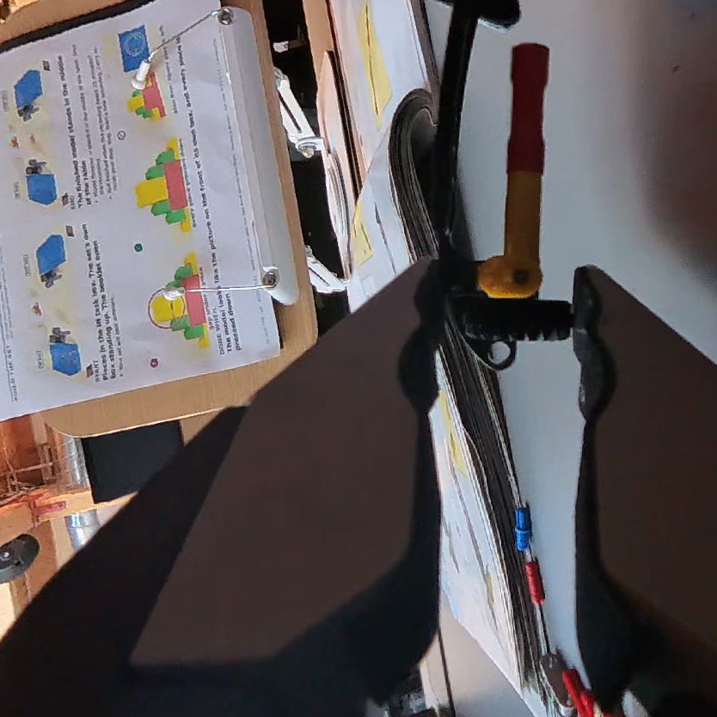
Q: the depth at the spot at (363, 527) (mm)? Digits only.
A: 79
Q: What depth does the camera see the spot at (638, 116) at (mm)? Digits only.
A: 134
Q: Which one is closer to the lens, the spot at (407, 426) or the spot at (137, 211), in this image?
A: spot at (407, 426)
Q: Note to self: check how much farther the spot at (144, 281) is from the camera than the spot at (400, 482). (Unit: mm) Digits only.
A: 469
